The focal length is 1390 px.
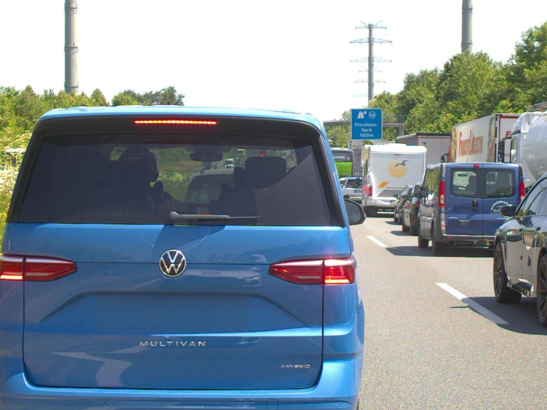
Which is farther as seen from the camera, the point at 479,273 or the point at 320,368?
the point at 479,273

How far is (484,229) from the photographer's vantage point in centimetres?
2815

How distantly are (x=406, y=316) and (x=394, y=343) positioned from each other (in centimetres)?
261

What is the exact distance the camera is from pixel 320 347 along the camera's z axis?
6677 mm

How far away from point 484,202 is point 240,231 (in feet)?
72.5

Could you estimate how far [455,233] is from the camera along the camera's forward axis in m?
28.4

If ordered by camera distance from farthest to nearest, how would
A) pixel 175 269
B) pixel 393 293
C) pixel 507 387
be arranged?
pixel 393 293, pixel 507 387, pixel 175 269

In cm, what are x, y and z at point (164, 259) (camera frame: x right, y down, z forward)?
(-50, 25, 640)

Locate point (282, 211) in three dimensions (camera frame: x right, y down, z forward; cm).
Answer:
(4, 3, 673)

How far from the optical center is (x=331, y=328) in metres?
6.74

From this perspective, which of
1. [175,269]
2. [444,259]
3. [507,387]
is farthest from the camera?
[444,259]

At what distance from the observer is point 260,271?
21.8ft

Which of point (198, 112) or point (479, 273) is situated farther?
point (479, 273)

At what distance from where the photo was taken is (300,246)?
262 inches

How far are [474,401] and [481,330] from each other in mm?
4709

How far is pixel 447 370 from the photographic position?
1114 centimetres

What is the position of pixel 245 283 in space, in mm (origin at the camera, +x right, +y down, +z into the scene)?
(-136, 373, 6660)

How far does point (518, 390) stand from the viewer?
10114 mm

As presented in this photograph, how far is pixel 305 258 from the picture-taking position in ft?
22.0

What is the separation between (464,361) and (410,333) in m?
2.11

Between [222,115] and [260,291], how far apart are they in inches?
37.2

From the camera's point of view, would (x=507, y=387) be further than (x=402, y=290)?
No

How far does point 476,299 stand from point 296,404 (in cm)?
1169
